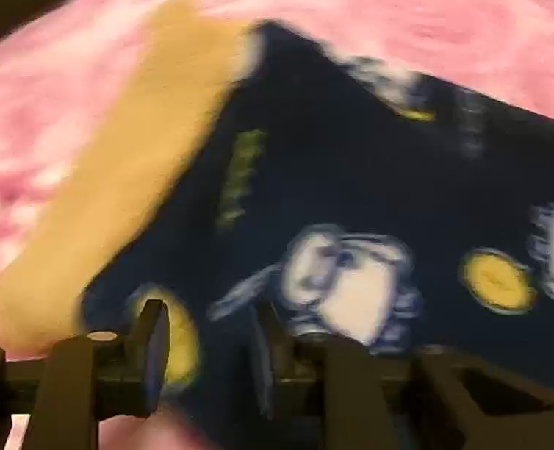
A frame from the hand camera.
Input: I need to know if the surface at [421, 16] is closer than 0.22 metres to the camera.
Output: no
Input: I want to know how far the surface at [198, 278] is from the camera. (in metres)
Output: It's roughly 0.190 metres from the lens.
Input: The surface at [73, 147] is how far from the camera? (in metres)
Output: About 0.253 metres from the camera.
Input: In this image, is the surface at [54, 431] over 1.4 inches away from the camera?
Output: yes
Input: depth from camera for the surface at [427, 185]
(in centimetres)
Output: It's 21.6 centimetres away.
